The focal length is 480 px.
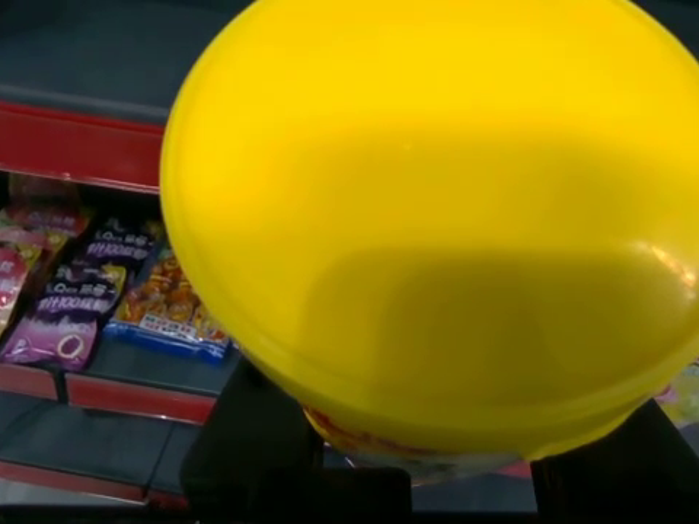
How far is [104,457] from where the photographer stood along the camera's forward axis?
0.930 metres

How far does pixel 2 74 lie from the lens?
0.302 m

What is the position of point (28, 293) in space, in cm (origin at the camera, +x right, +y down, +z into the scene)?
(-43.6, 4.3, 68.2)

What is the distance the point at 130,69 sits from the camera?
315mm

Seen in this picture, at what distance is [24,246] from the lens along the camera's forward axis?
2.319ft

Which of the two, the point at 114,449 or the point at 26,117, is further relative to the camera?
the point at 114,449

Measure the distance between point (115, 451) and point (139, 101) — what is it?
0.851 metres

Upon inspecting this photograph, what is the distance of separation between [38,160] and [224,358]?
15.11 inches

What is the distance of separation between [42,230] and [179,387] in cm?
34.1

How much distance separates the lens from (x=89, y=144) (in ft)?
0.927

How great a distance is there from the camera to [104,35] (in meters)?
0.341

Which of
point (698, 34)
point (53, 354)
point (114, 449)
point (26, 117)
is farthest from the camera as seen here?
point (114, 449)

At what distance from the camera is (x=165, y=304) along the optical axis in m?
0.651

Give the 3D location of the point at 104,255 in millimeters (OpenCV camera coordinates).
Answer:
(-357, -9, 725)

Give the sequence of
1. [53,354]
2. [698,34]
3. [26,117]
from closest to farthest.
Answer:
1. [26,117]
2. [698,34]
3. [53,354]

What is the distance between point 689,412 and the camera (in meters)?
0.569

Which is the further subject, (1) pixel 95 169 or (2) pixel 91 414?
(2) pixel 91 414

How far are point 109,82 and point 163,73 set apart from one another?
32mm

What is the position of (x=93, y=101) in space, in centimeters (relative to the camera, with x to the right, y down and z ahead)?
(-14.9, -9.4, 29.0)

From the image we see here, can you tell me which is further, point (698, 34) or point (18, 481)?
point (18, 481)

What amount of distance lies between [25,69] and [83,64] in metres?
0.032

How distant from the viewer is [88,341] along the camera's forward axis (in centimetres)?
64.0

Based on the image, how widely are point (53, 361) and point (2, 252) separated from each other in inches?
7.37
